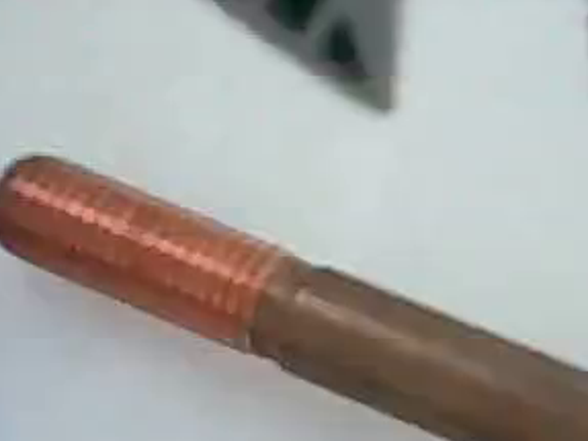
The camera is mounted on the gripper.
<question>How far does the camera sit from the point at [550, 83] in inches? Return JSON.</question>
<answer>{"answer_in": 6.8}</answer>
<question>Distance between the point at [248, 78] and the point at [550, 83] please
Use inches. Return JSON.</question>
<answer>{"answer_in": 2.2}</answer>
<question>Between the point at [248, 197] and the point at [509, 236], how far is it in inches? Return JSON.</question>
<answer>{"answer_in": 2.0}</answer>
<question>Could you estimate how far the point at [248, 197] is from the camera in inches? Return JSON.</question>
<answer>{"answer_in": 7.0}</answer>
